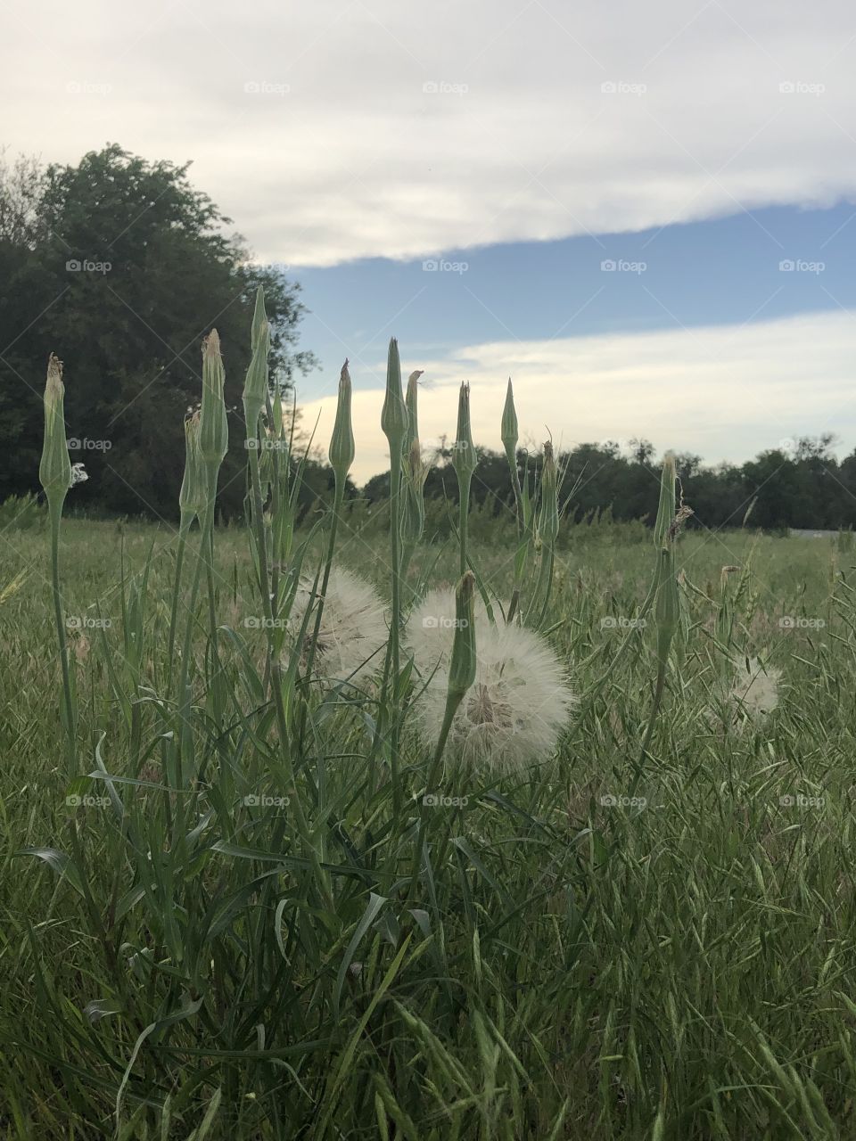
Give me a length estimate for the seed pod at x=55, y=439. A rough figure will do. Tell me briefly. -> Maybe 0.07 meters.
Determine the physical width of the fluffy seed puff at x=502, y=703. A rough figure will do. Tell me briefly. -> I'd estimate 0.09 meters.
The fluffy seed puff at x=502, y=703 is how far from the camera? A rough figure will do. Tell me briefly. -> It's roughly 0.68 meters from the lens.
Work out how far the long slender stem at x=61, y=634 is from the camera's viewpoint. A rough figure will do. Tell me briefly. -> 0.65 meters from the camera.
Distance, the seed pod at x=55, y=439 to the long slender stem at x=61, y=634? A rough figure will do. Tell me briefly. -> Roughly 0.09 meters in a straight line.
